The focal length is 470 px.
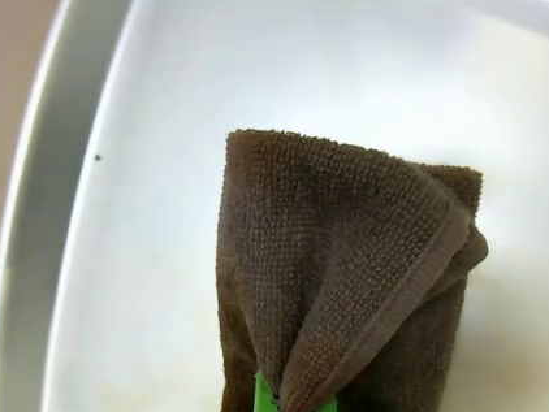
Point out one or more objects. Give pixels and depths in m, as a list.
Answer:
- cloth (344,263): 0.110 m

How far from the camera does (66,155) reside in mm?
178

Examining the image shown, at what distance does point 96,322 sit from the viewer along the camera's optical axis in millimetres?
184

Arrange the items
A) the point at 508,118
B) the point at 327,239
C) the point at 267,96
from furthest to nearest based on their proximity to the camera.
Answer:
the point at 267,96, the point at 508,118, the point at 327,239

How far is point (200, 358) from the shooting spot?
174 millimetres

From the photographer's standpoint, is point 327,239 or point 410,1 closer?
point 327,239

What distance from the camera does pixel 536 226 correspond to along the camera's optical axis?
146mm

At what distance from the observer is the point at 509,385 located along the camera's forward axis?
0.480 ft

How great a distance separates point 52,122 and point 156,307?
83 millimetres

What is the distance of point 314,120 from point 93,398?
0.148m

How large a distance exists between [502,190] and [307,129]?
0.070 metres

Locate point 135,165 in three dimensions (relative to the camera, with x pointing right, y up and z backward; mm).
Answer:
(-54, 16, -180)

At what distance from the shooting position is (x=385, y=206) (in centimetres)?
10.7

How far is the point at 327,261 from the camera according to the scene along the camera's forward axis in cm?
11.1

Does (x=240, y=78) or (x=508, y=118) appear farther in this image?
(x=240, y=78)

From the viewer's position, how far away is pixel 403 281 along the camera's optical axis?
106 mm

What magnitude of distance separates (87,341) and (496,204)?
6.63 inches

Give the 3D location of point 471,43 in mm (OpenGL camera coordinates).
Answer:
(68, 58, -151)
